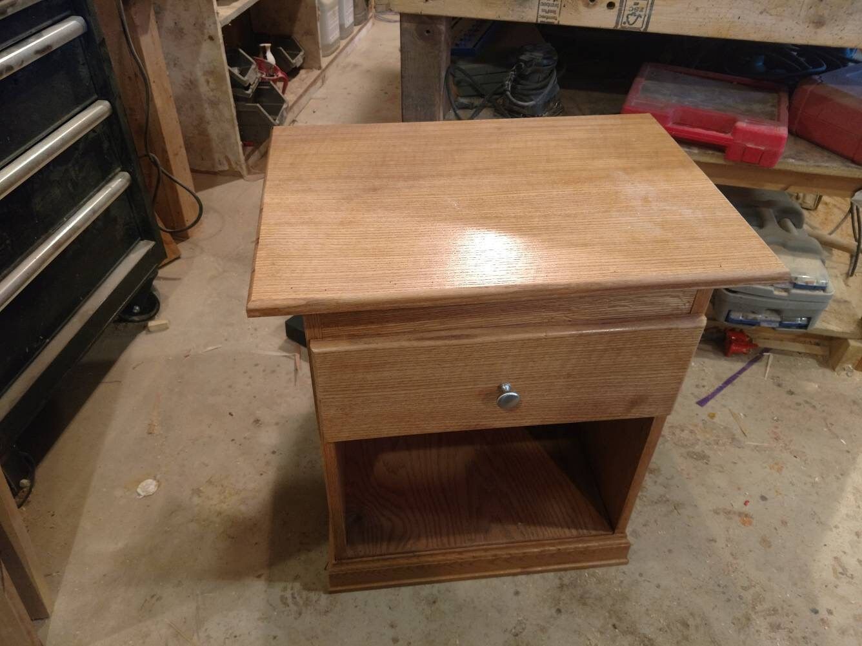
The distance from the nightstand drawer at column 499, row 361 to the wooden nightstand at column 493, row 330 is 4.2 cm.
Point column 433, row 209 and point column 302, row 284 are 19.9 cm apart.
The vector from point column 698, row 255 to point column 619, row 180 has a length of 16.8 cm.
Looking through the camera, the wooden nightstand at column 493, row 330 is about 93.3 cm away.
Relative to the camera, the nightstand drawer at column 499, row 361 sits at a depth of 95.2 cm.
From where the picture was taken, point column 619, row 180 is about 103.2 cm away.
